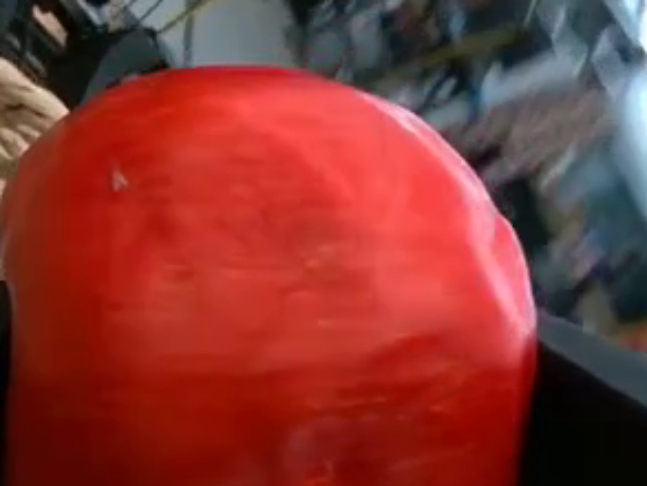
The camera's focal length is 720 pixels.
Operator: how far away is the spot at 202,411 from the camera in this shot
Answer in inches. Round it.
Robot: ~3 inches.
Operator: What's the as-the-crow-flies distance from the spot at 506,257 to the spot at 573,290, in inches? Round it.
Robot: ~185 inches.
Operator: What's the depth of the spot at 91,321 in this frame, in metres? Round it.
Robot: ~0.07 metres.
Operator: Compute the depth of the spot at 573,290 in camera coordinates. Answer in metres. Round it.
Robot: ~4.56 metres.
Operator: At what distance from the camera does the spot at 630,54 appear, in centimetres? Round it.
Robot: ~455 centimetres.
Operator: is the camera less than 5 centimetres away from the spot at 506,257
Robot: No.
